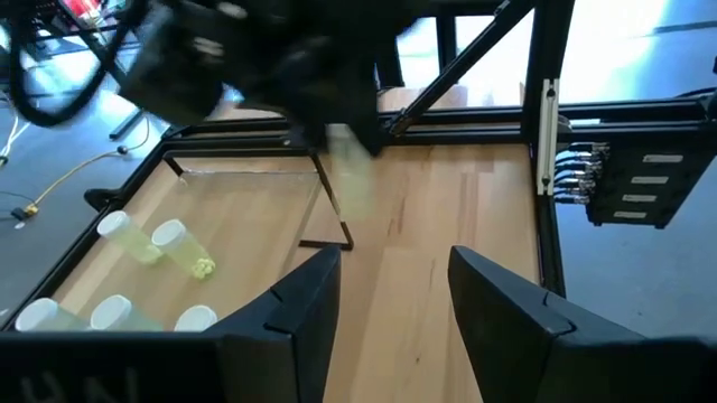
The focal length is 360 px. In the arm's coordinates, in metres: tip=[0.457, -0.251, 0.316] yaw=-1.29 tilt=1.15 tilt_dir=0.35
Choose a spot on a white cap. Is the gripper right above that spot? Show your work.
White cap: at (197, 318)
Going straight down, the gripper lands: below the image
Offset right in the image ~ -0.139 m
Offset up in the image ~ 0.054 m
Image right, in the arm's axes = (cos(yaw), sin(yaw)) = (cos(-1.29), sin(-1.29)) = (0.277, -0.961)
Image up, in the arm's axes = (-sin(yaw), cos(yaw)) = (0.961, 0.277)
Move = offset right * image right + offset up * image up = -0.139 * (0.277, -0.961) + 0.054 * (0.961, 0.277) = (0.013, 0.149) m
New position = tip + move = (0.457, -0.251) + (0.013, 0.149) = (0.470, -0.102) m
Length of the move = sqrt(0.013**2 + 0.149**2) = 0.150 m
Lined up (within 0.02 m)? 0.150 >= 0.02, so no
